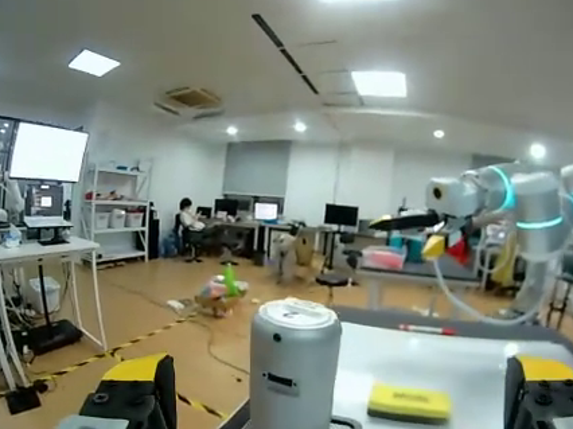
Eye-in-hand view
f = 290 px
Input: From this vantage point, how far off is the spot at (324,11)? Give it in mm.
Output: approx. 1855 mm
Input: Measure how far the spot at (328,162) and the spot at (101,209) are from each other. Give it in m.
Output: approx. 3.98 m
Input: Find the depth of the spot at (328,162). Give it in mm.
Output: approx. 4997 mm
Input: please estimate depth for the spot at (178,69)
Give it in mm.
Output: approx. 2960 mm
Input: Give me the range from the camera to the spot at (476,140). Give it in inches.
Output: approx. 147 in
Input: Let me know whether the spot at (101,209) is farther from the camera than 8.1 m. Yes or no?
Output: no
